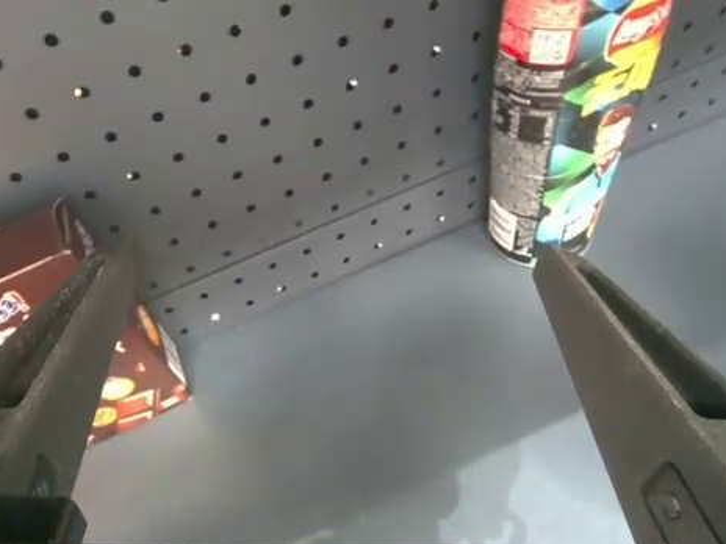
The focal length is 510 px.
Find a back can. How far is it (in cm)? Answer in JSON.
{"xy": [564, 127], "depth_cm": 26.1}
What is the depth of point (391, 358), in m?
0.329
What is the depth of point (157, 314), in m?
0.345
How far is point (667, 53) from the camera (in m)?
0.339
